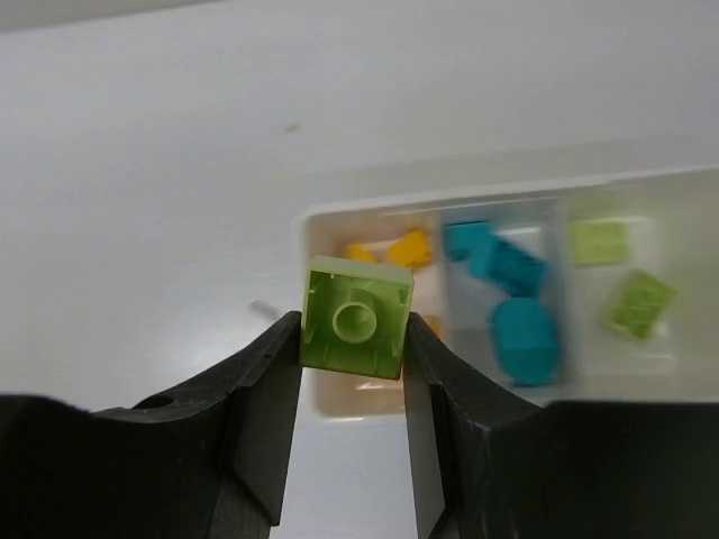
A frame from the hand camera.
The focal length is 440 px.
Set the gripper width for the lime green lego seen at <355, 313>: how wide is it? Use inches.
Around 1.2 in across.

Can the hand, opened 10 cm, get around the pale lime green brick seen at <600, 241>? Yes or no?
yes

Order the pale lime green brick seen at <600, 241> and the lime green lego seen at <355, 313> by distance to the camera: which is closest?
The nearer one is the lime green lego.

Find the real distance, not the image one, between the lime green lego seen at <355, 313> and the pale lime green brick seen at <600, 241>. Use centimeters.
Roughly 28.5 cm in a straight line.

